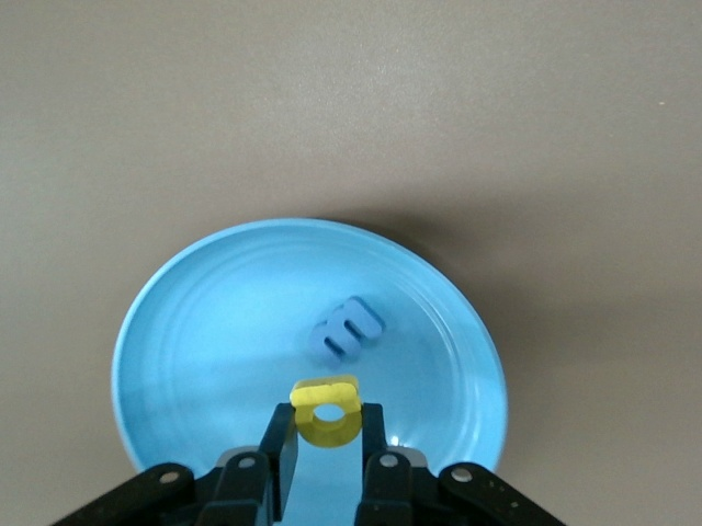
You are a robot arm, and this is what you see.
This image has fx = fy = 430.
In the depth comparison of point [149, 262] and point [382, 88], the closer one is point [382, 88].
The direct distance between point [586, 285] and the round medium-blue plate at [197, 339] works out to 20.0 cm.
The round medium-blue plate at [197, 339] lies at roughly 22.3 cm from the camera.
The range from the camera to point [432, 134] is 19.8 cm.
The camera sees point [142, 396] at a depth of 22.3 cm.
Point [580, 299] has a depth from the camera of 21.2 cm.
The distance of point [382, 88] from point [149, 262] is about 14.8 cm.
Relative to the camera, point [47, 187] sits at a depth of 21.8 cm.
